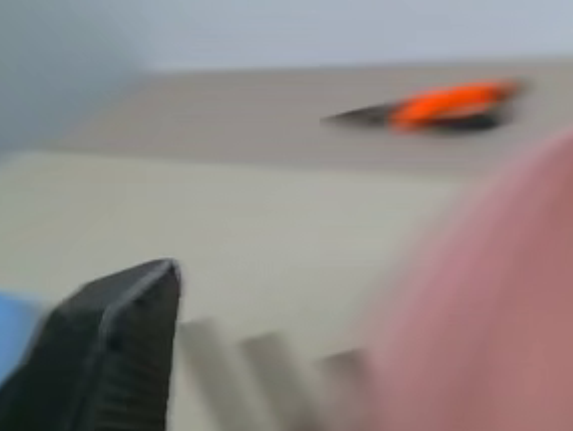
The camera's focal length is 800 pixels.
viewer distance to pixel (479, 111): 61 centimetres.
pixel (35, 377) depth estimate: 7 centimetres.
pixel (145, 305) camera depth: 8 centimetres.
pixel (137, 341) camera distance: 8 centimetres.
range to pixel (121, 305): 8 centimetres.
